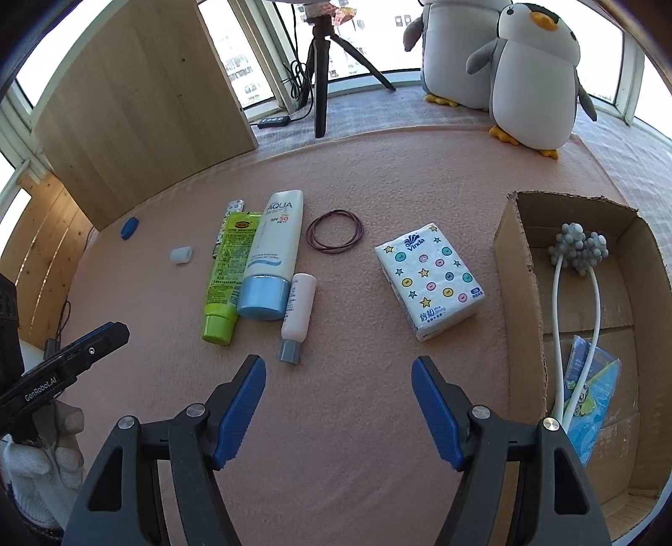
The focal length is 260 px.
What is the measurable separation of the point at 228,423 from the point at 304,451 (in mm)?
125

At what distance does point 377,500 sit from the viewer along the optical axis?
0.453ft

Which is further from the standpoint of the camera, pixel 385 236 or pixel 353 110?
pixel 353 110

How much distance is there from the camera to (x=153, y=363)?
0.775ft

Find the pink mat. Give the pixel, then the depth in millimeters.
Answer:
(378, 420), 165 millimeters

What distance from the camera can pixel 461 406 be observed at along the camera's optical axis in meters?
0.074

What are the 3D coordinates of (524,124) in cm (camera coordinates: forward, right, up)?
(20.1, 22.6, 20.1)

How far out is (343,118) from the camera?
1.138 feet

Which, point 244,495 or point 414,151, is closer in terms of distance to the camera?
point 244,495

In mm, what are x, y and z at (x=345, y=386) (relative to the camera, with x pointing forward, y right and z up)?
(182, 6, -69)

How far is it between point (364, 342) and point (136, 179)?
55.0 centimetres

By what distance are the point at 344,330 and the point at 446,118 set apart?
0.336 metres

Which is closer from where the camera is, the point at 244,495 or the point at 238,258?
the point at 244,495

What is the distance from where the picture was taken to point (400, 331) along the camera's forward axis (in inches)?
7.42

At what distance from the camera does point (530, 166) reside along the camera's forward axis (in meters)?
0.222

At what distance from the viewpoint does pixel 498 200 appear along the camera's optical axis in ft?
0.700

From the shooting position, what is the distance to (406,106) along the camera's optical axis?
32.9 centimetres

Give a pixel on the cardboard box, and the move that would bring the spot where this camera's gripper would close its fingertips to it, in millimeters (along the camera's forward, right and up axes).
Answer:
[519,269], offset (4, 113, 50)
